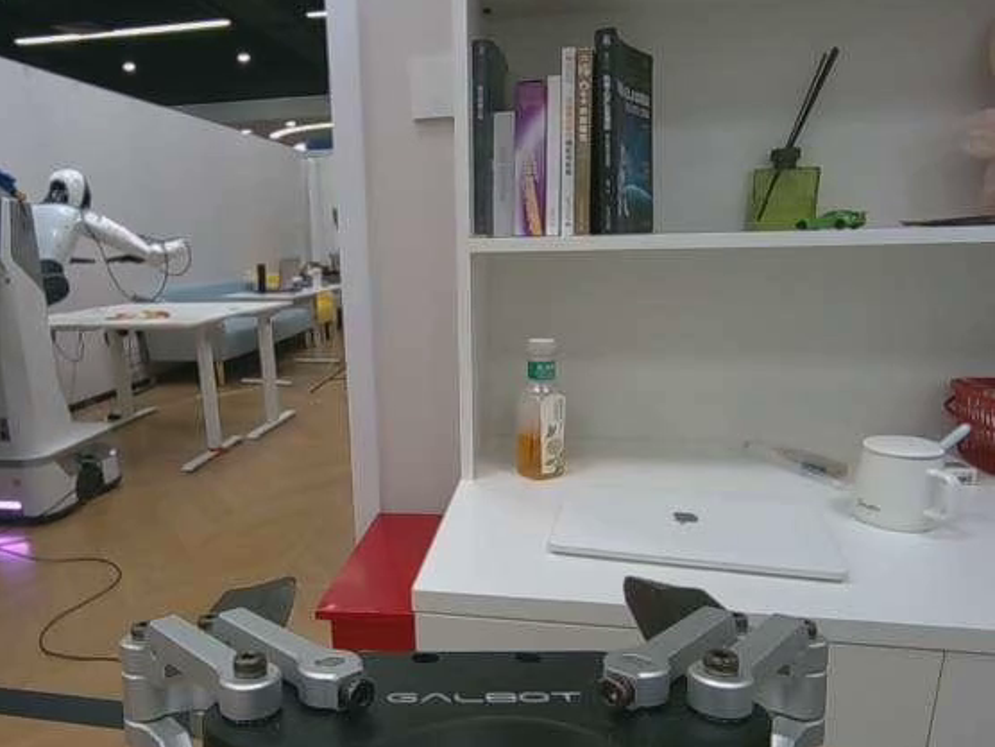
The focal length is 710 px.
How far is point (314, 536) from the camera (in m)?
2.717
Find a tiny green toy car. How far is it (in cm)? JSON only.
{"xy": [841, 221], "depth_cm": 88.4}
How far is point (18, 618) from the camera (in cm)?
217.5
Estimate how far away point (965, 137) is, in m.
0.925
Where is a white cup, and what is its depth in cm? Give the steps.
Pixel: (906, 489)
Edge pixels: (903, 531), (911, 438)
Apparent size = √((911 − 903)² + (531 − 438)²) = 93 px
Real size ≈ 10.9 cm
Distance = focal length × real size ÷ apparent size = 710 × 10.9 ÷ 93 = 83.2 cm
